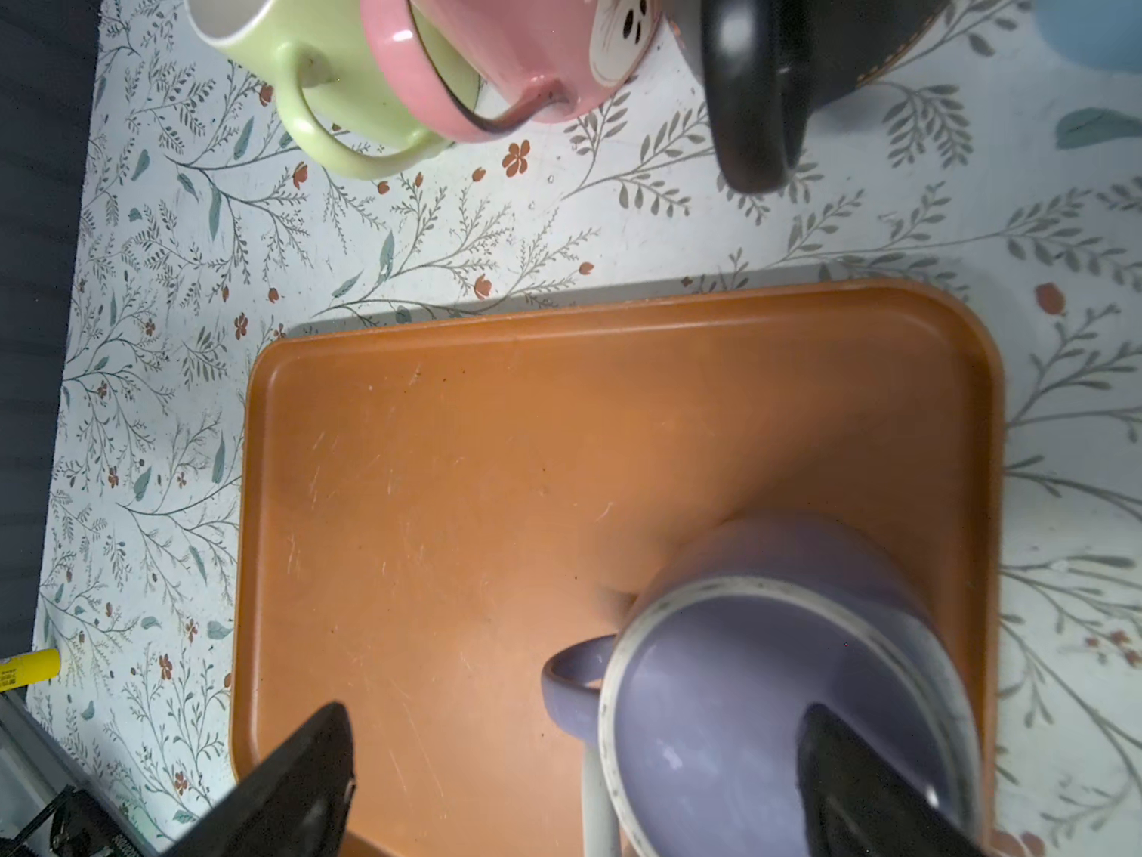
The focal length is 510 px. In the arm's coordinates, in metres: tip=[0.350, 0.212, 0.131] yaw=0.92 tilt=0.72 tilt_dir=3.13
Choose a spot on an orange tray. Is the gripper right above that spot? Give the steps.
Orange tray: pixel (483, 469)
Going straight down, the gripper lands at: (627, 679)
Error right in the picture ≈ -0.109 m
Error up in the picture ≈ 0.052 m
Picture right, in the arm's axes = (cos(yaw), sin(yaw)) = (cos(0.92), sin(0.92)) = (0.606, 0.796)
Picture up, in the arm's axes = (-sin(yaw), cos(yaw)) = (-0.796, 0.606)
Move = error right × picture right + error up × picture up = -0.109 × (0.606, 0.796) + 0.052 × (-0.796, 0.606) = (-0.107, -0.055) m
Goal = tip + move = (0.350, 0.212) + (-0.107, -0.055) = (0.243, 0.157) m
Distance to move = √((-0.107)² + (-0.055)²) = 0.120 m
Lined up (within 0.02 m)? 0.120 ≥ 0.02, so no
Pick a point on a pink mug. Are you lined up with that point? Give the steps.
Pink mug: pixel (558, 51)
Going straight down, the gripper lands at: (627, 679)
Error right in the picture ≈ -0.041 m
Error up in the picture ≈ 0.195 m
Picture right, in the arm's axes = (cos(yaw), sin(yaw)) = (cos(0.92), sin(0.92)) = (0.606, 0.796)
Picture up, in the arm's axes = (-sin(yaw), cos(yaw)) = (-0.796, 0.606)
Move = error right × picture right + error up × picture up = -0.041 × (0.606, 0.796) + 0.195 × (-0.796, 0.606) = (-0.180, 0.086) m
Goal = tip + move = (0.350, 0.212) + (-0.180, 0.086) = (0.170, 0.298) m
Distance to move = √((-0.180)² + 0.086²) = 0.199 m
Lined up (within 0.02 m)? 0.199 ≥ 0.02, so no
